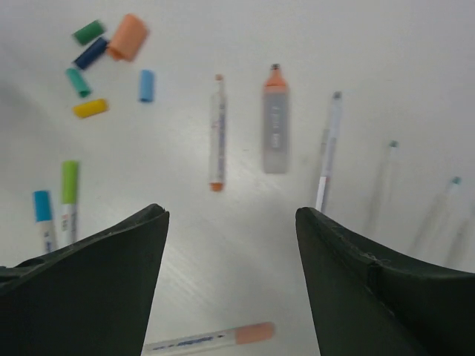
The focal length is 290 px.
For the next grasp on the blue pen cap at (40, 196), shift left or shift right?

Going by the photo, left.

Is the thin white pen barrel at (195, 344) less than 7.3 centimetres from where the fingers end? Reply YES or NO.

NO.

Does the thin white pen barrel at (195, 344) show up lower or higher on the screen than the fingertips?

The thin white pen barrel at (195, 344) is lower in the camera image.

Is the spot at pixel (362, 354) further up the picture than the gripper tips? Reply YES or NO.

NO.

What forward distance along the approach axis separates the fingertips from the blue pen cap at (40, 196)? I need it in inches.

Roughly 3.3 inches ahead of the tips.

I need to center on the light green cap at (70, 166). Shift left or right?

That's left.

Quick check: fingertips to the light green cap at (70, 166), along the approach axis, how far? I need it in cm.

Close to 10.5 centimetres.

